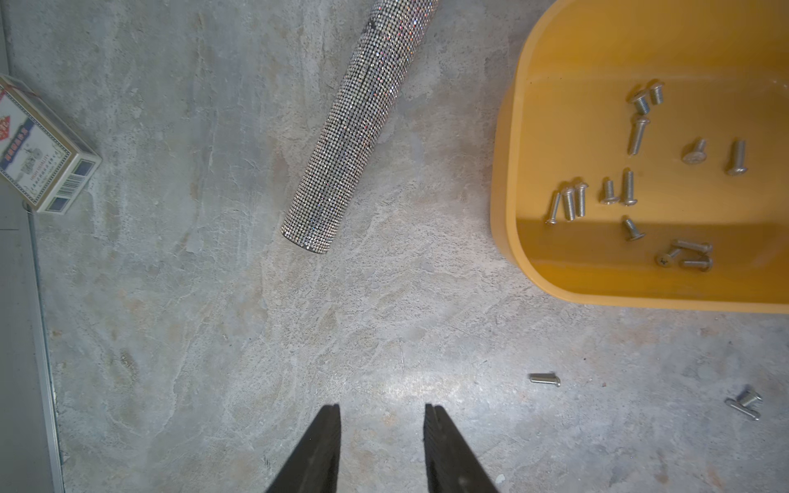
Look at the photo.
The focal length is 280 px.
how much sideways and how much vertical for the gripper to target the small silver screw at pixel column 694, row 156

8.9 inches to the right / 2.3 inches up

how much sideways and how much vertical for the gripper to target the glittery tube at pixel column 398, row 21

0.3 inches to the right / 5.2 inches up

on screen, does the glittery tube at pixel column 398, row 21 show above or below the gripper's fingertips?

above

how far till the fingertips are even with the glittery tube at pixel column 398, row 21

~6.1 inches

